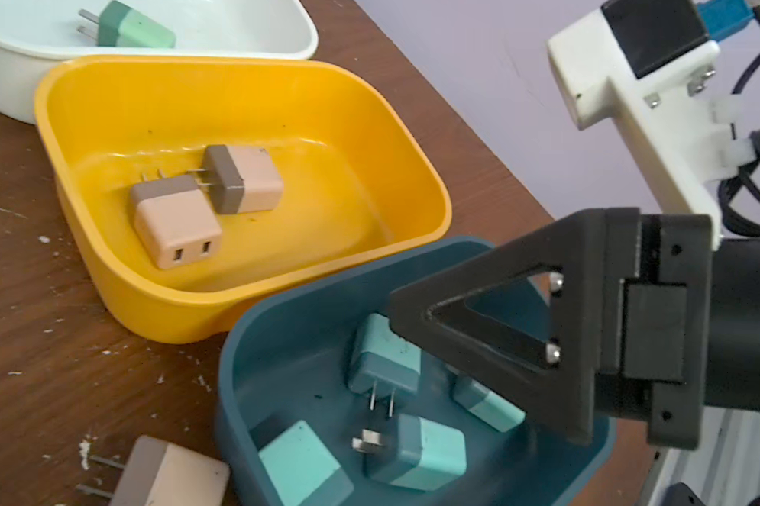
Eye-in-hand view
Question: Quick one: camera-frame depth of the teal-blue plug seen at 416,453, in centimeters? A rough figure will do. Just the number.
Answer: 28

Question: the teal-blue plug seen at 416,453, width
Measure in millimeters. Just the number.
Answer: 40

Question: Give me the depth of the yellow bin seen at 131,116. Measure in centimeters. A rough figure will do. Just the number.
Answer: 33

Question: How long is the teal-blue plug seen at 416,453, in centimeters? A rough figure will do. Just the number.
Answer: 6

